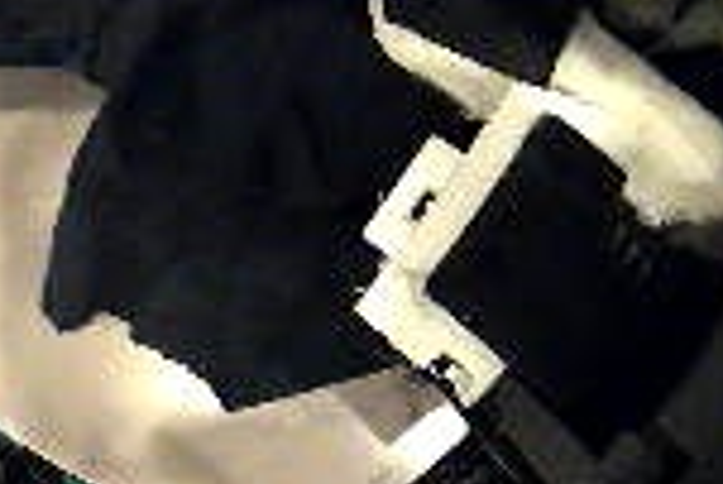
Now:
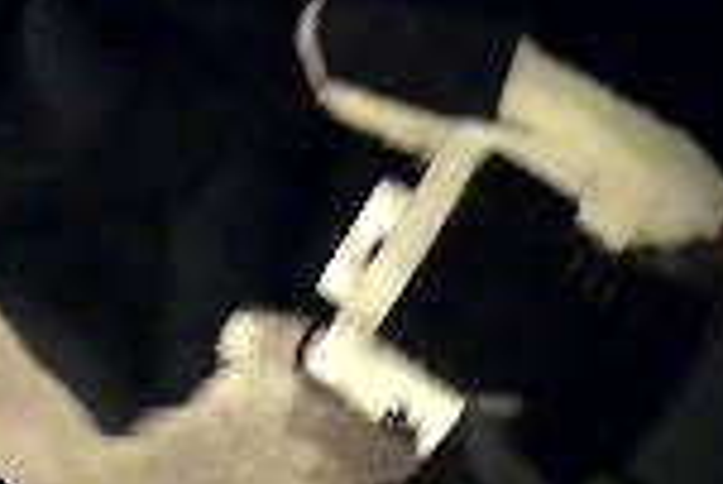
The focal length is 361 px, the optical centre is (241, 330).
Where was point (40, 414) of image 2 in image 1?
[79, 380]
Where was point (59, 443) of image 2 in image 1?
[96, 407]
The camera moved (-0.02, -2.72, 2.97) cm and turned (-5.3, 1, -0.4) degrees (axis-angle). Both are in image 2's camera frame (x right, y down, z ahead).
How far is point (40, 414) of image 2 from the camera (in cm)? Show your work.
In image 1: (79, 380)
Lens distortion: too large to triangulate
Depth ≈ 12.0 cm
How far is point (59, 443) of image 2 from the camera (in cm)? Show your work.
In image 1: (96, 407)
Lens distortion: too large to triangulate
Depth ≈ 12.4 cm
